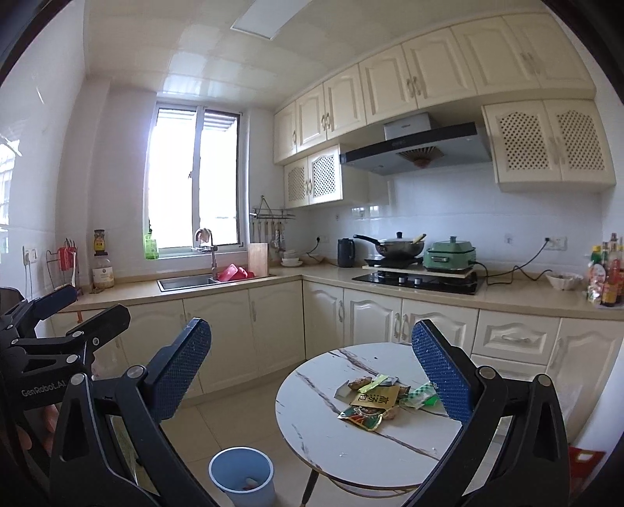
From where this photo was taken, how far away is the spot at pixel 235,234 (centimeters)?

about 211.8 cm

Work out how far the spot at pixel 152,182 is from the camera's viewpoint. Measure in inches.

about 62.6 in

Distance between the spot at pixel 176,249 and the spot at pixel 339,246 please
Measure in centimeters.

about 134.8 cm

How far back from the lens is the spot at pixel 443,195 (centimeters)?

about 140.4 cm

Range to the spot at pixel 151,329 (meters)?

about 1.049 m

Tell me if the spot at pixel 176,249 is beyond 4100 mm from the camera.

no

